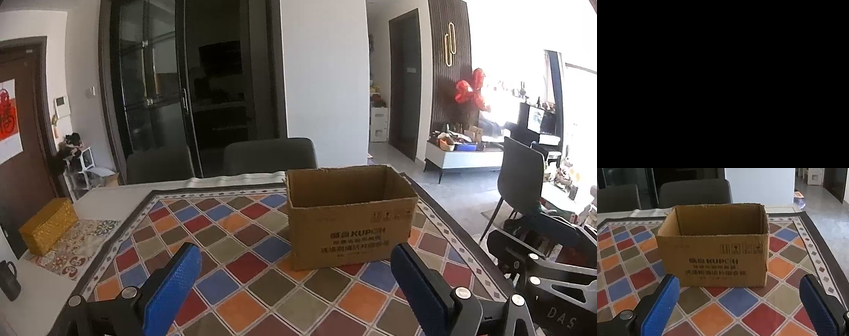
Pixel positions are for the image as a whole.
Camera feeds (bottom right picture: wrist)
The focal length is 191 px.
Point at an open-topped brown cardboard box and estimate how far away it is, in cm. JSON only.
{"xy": [715, 252], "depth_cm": 37.2}
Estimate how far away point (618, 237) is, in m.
0.650
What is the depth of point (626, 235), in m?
0.661
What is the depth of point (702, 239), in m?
0.359
